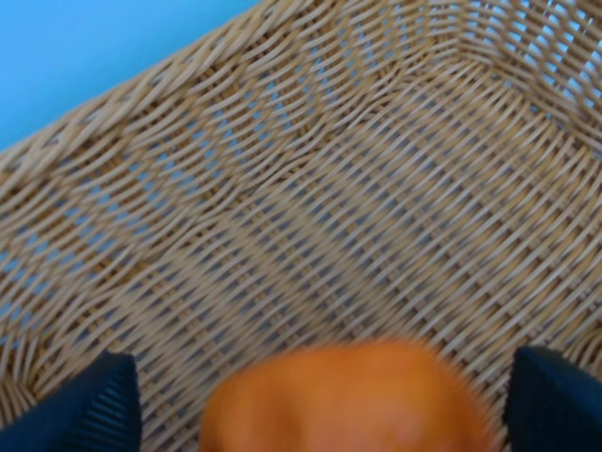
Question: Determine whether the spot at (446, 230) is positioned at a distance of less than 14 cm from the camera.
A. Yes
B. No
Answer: B.

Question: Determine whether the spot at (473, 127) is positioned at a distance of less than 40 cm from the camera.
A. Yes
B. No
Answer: A.

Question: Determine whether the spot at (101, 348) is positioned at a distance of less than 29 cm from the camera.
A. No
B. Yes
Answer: B.

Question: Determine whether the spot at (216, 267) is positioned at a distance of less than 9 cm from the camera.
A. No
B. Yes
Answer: A.

